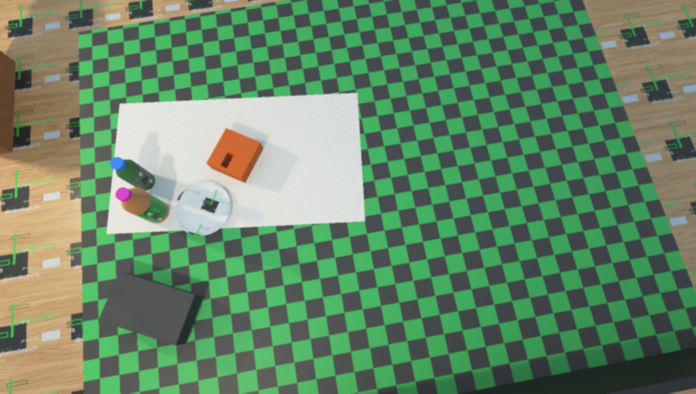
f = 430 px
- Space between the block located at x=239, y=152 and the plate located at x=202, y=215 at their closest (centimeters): 3.3 cm
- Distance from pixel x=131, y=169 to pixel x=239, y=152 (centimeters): 25.3 cm
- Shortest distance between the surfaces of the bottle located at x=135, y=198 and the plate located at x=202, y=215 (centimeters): 1.8 cm
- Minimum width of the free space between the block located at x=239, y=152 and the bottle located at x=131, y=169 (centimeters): 14.8 cm
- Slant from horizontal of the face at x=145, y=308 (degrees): 0 deg
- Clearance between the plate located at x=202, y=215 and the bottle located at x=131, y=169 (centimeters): 8.0 cm
